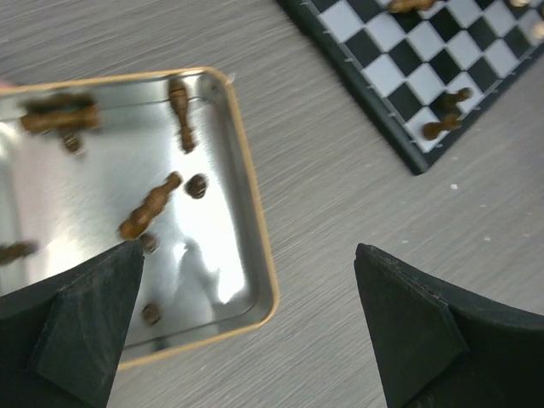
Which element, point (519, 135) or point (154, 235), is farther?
point (519, 135)

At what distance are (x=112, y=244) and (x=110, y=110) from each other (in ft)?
0.347

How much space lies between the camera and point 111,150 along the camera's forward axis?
281mm

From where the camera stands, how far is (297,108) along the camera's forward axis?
335mm

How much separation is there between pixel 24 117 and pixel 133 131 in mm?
75

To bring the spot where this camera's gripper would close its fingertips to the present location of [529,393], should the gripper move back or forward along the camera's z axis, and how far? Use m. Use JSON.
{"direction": "back", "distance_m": 0.089}

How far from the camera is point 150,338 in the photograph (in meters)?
0.270

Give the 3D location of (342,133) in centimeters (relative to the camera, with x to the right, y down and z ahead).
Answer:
(6.5, -6.6, 34.5)

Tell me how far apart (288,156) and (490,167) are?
0.722 ft

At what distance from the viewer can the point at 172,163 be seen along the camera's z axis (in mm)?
292

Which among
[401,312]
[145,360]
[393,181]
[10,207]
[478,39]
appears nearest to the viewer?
[401,312]

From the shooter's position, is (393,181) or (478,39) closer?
(393,181)

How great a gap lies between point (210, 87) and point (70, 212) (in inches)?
5.56

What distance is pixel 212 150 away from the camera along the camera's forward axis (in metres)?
0.304

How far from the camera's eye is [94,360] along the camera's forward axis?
0.102 meters

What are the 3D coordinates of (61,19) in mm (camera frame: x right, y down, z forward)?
(-169, -148, 285)

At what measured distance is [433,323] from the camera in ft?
0.284

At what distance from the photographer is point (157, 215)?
0.931 feet

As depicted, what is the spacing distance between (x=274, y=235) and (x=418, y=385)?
22.2cm

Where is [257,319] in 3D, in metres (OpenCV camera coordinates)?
(-0.010, 0.079, 0.251)

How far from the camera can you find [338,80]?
0.351 metres

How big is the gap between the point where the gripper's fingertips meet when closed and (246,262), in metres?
0.154

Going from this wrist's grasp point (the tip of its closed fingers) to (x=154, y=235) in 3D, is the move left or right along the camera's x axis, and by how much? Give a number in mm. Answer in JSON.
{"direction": "left", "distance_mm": 80}

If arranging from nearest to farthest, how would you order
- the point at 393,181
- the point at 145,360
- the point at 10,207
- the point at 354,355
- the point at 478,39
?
1. the point at 145,360
2. the point at 10,207
3. the point at 354,355
4. the point at 393,181
5. the point at 478,39

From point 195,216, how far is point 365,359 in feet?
0.628

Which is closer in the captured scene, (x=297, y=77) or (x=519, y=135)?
(x=297, y=77)

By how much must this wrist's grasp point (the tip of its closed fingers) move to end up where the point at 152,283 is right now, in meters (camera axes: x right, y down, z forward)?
(-0.081, 0.042, 0.128)
